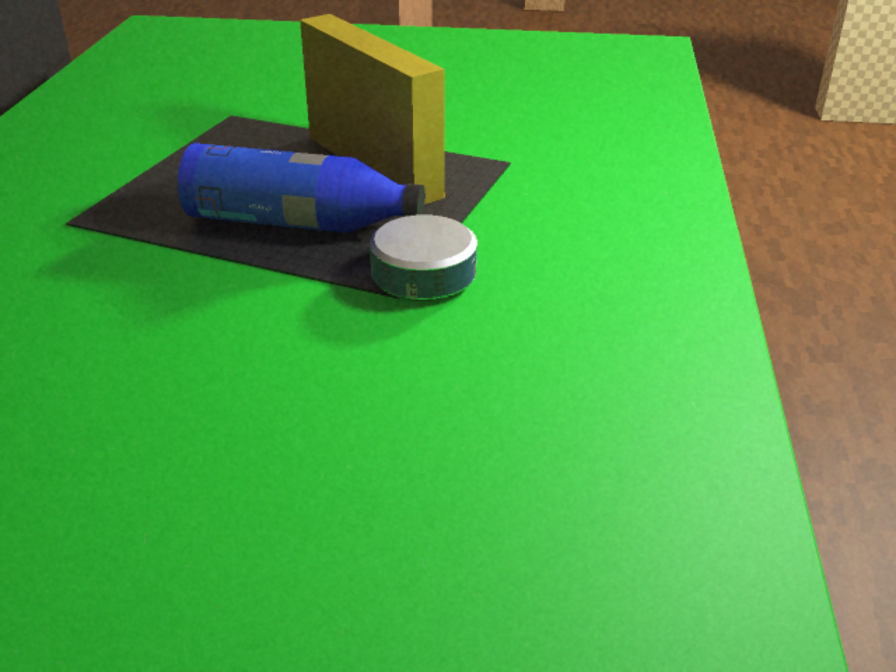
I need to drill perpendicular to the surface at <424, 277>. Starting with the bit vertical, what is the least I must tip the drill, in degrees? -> 90
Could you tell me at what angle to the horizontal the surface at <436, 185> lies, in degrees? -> 90
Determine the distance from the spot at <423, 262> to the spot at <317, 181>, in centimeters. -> 13.6
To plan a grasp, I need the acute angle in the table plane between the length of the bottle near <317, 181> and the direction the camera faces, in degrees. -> 78
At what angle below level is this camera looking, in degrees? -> 35
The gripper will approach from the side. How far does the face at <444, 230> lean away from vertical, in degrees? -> 90
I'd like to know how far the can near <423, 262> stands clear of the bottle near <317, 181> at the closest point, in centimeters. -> 0.9
